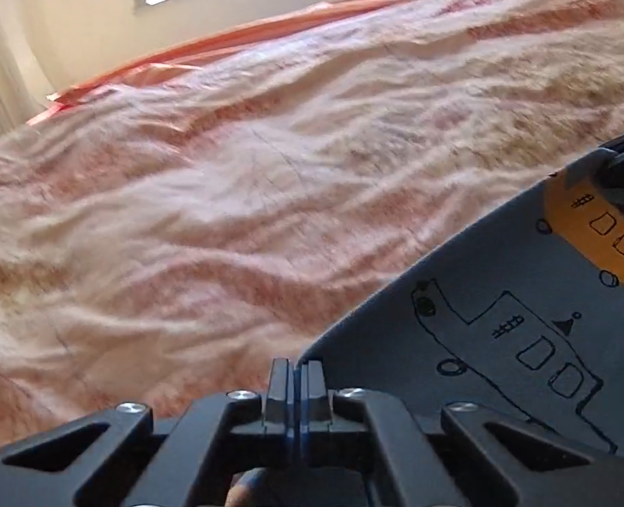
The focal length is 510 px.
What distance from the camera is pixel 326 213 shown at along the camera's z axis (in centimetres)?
31.6

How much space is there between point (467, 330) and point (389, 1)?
116.9 centimetres

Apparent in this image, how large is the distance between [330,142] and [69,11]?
7.677ft

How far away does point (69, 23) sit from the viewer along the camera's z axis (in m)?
2.112

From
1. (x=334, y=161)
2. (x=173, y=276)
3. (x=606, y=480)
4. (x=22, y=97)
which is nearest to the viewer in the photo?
(x=606, y=480)

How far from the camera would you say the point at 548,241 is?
21.4 centimetres

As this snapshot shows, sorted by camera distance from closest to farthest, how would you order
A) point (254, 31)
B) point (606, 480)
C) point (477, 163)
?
point (606, 480) < point (477, 163) < point (254, 31)

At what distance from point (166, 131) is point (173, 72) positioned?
710mm

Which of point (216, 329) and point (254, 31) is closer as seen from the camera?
point (216, 329)

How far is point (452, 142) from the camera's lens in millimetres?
345

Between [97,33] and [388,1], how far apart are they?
169.5 cm

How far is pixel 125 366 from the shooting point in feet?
0.753

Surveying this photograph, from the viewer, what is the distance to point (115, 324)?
24.6 cm

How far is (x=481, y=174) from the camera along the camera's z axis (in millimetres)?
304

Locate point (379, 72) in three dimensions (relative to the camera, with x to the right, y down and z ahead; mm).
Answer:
(70, -184, 494)

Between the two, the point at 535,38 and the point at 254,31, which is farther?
the point at 254,31

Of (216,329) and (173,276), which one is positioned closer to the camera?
(216,329)

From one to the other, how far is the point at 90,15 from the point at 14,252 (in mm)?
2335

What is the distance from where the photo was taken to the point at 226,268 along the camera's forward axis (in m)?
0.275

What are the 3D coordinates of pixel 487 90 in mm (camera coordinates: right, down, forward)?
(151, -139, 404)

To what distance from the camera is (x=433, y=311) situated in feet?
0.620

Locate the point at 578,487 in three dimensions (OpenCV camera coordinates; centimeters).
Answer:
(4.0, 3.5, 6.2)

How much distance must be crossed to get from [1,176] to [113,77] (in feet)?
3.241
